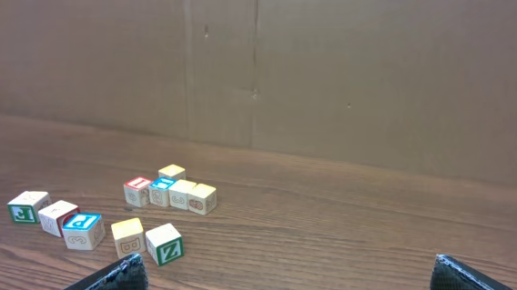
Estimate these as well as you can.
Laying a cloth over one half of the frame, right or left, which half leaves the white-and-red printed wooden cube at (136,191) covered?
left
If each half of the frame held a separate inventory, which half's inventory, left or right, would be missing the white-and-red printed wooden cube at (136,191)?
right
